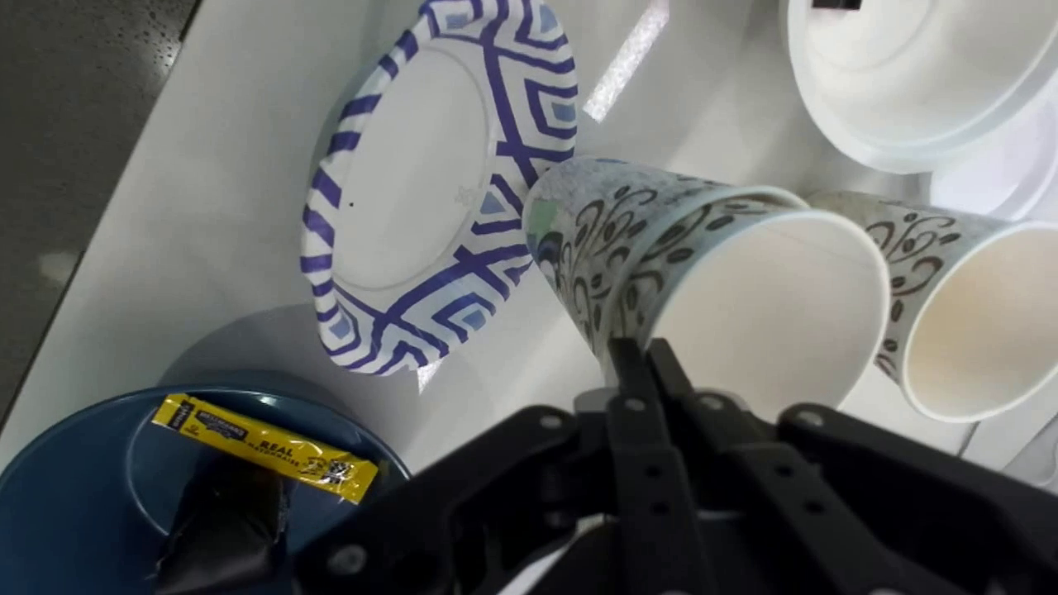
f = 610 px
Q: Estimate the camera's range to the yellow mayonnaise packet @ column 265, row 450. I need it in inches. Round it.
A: 12 in.
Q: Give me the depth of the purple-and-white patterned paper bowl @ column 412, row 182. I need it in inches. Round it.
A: 11 in.
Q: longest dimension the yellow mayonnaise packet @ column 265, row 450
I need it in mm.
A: 109 mm.
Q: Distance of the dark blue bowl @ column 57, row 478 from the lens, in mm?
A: 261 mm.
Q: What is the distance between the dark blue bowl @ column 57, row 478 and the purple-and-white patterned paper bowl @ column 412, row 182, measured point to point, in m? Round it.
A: 0.20 m.
